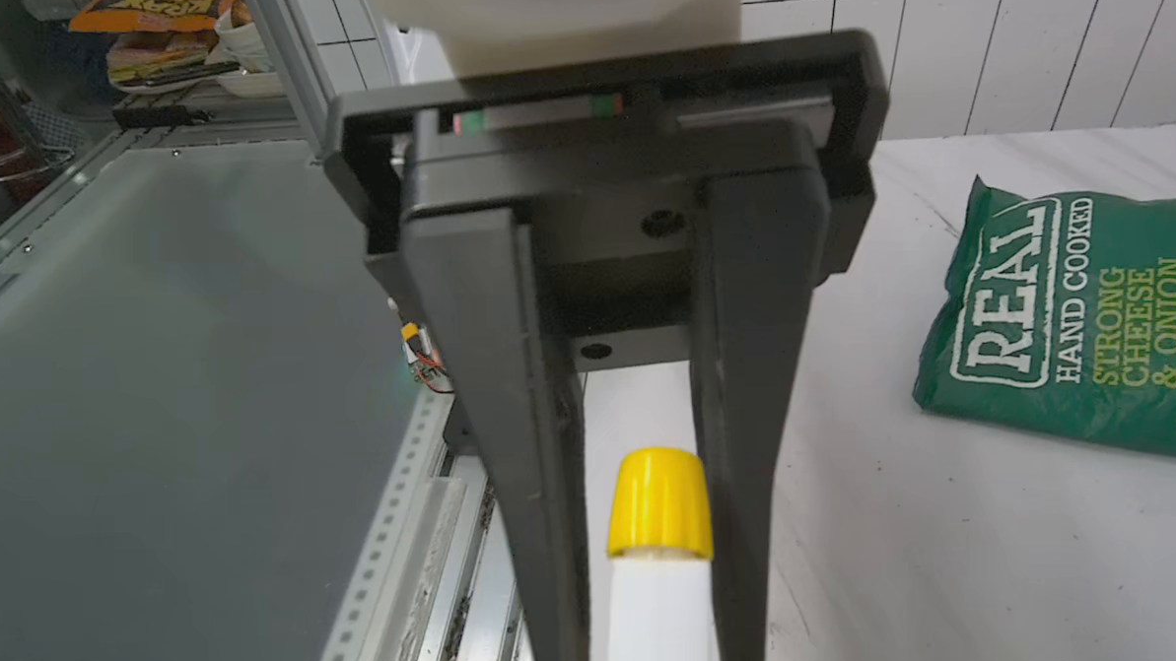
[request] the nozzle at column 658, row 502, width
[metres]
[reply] About 0.014 metres across.
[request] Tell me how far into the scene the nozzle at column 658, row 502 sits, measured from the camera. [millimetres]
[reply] Its depth is about 94 millimetres.
